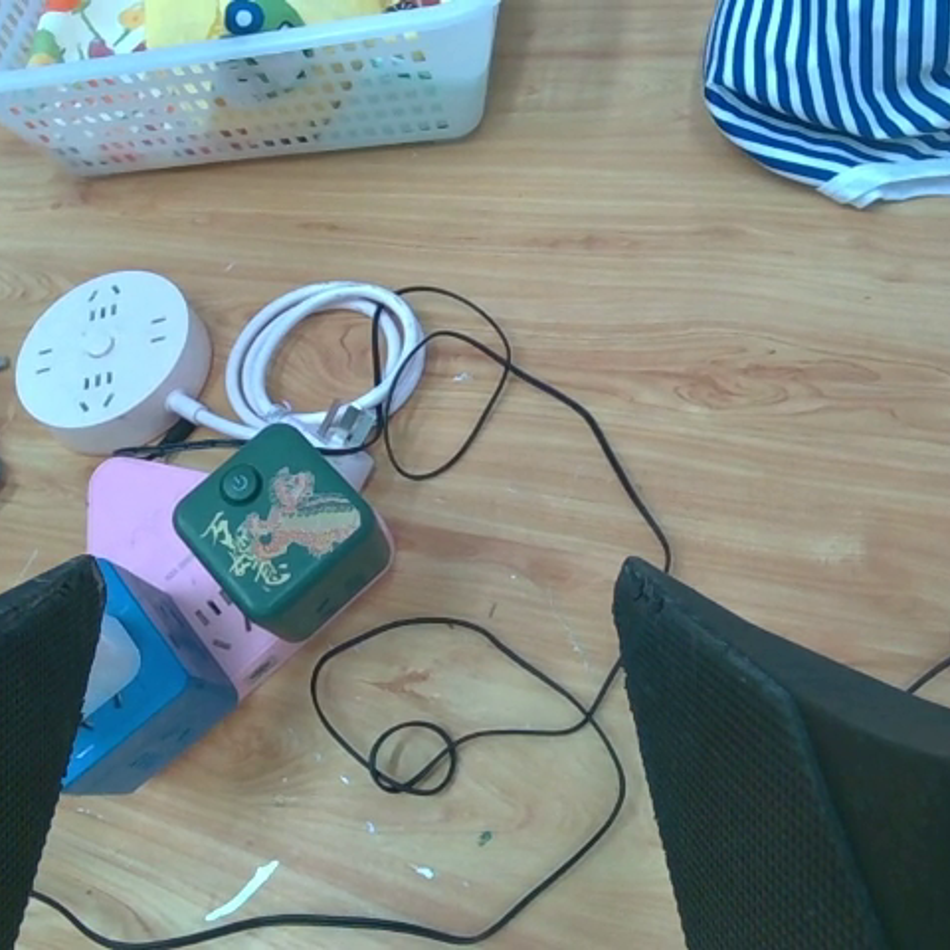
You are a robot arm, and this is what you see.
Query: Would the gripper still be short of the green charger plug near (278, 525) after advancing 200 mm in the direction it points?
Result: Nope
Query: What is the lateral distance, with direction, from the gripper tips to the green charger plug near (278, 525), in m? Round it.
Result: 0.03 to the left
